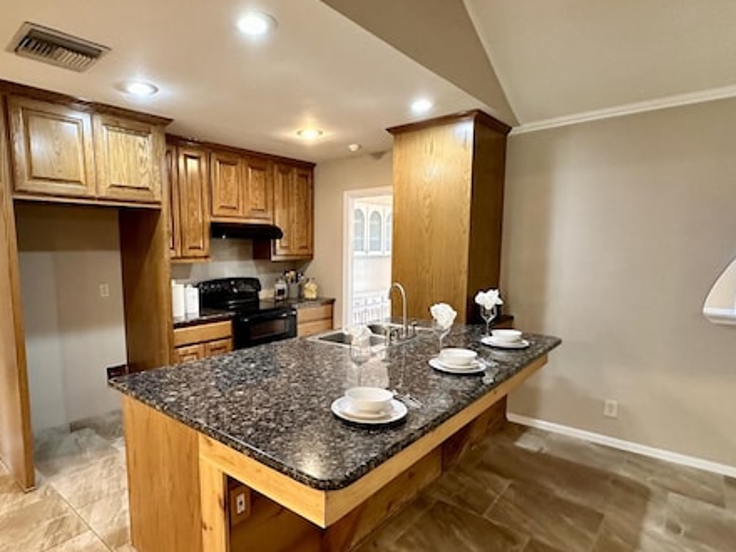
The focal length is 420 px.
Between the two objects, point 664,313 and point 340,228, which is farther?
point 340,228

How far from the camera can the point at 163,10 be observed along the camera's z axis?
5.30 ft

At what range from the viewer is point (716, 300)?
13.5 ft

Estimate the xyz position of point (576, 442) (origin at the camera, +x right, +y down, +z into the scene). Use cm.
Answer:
(155, 129, 344)

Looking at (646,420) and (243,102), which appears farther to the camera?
(646,420)

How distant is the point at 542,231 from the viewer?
3.63 meters

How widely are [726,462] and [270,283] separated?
3.99 m

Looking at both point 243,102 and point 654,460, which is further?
point 654,460

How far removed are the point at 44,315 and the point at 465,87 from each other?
3.43 meters

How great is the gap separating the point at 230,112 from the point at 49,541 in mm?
2723

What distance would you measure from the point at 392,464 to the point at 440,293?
2.16 metres

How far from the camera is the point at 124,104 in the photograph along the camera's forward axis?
8.44 ft

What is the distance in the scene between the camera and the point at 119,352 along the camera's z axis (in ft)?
11.4

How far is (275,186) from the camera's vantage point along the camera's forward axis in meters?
4.26

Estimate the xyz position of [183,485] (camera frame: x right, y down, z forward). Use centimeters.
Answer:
(-70, 78, 145)

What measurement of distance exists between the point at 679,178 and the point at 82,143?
384cm

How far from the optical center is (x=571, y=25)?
2.54 meters

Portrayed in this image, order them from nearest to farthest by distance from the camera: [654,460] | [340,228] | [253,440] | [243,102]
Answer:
[253,440], [243,102], [654,460], [340,228]

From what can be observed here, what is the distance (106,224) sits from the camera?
11.0 feet

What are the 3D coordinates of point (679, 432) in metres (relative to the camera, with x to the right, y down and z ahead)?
(2.10, 1.10, 3.20)

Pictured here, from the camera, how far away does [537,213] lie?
3.64m

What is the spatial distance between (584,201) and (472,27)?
1.59 meters

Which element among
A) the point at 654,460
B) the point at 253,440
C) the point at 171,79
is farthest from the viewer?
the point at 654,460
